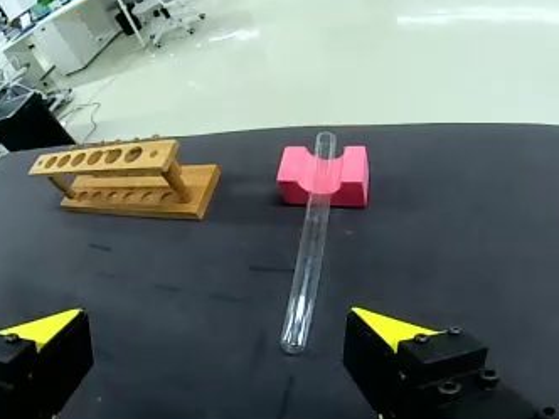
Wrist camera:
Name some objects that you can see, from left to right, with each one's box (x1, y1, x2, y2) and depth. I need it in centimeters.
wooden test tube rack: [29, 140, 221, 220], 43.4 cm
pink block: [278, 146, 369, 207], 29.3 cm
clear glass test tube: [281, 131, 337, 355], 26.4 cm

